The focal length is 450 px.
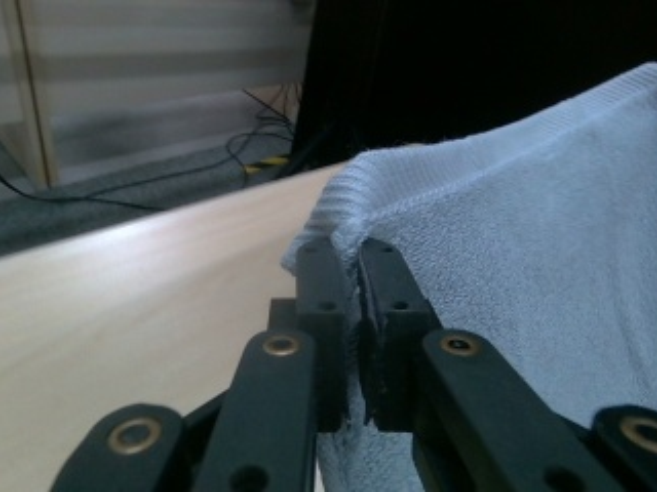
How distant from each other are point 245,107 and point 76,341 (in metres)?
2.103

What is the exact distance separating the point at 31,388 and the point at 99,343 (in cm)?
5.0

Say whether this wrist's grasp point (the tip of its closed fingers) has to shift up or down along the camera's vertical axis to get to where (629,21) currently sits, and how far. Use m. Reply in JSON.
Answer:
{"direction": "up", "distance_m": 0.508}

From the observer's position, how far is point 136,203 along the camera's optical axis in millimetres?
1476

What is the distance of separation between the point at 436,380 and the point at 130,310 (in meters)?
0.327

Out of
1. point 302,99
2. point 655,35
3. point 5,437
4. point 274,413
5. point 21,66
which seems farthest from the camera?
point 302,99

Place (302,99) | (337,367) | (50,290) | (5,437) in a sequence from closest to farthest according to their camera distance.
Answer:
(337,367)
(5,437)
(50,290)
(302,99)

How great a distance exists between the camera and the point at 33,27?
1127 mm

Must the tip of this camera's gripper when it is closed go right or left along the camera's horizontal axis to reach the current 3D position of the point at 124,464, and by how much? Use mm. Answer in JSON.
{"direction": "left", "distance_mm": 28}

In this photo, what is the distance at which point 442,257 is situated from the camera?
0.160 metres

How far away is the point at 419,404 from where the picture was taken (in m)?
0.076

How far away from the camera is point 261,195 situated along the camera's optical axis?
50.7cm

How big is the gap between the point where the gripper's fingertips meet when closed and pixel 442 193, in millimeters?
69

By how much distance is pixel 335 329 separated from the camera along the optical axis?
0.078 m

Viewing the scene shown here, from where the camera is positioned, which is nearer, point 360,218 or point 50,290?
point 360,218

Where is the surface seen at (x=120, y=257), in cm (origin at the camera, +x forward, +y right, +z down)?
(38.1, -18.4, 1.0)

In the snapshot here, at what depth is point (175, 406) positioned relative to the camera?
0.963 ft

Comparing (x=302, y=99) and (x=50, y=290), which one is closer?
(x=50, y=290)

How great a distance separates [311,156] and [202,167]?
468 millimetres

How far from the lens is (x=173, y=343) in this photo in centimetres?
33.0

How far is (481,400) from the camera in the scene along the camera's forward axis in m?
0.060

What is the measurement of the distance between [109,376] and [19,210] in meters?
1.292

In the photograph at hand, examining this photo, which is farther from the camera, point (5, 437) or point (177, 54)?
point (177, 54)

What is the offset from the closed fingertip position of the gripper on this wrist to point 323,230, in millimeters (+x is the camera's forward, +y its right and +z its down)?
(10, -5, -11)

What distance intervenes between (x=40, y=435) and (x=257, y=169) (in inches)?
64.80

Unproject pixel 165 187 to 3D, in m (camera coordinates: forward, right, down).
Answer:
(1.586, -0.596, -0.214)

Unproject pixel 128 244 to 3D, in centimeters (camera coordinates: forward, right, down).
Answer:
(39.5, -18.3, -0.1)
